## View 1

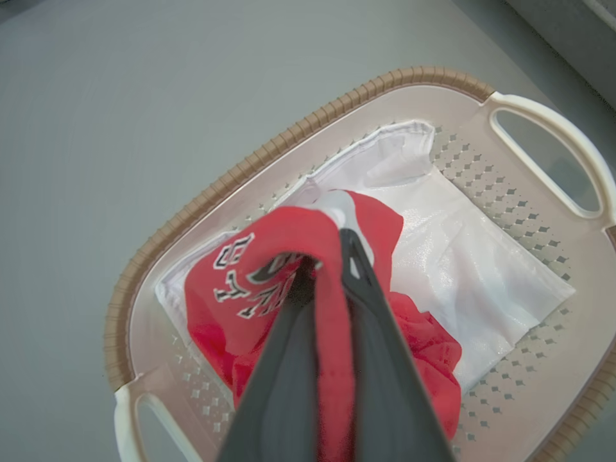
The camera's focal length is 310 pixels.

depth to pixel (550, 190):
211mm.
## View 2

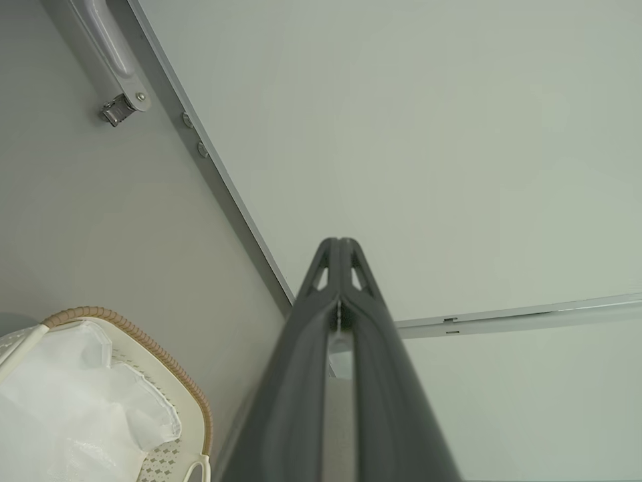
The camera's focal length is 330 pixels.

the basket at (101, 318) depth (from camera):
374mm.
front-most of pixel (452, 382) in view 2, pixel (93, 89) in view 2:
Pixel (93, 89) in view 2.
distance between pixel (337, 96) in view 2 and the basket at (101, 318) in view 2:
548mm.
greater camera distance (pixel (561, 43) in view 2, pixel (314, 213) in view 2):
Pixel (314, 213) in view 2.
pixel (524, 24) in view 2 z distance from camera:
499mm.
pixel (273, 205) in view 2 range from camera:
807mm.
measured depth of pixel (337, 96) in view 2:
650mm.
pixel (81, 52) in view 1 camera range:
409mm.
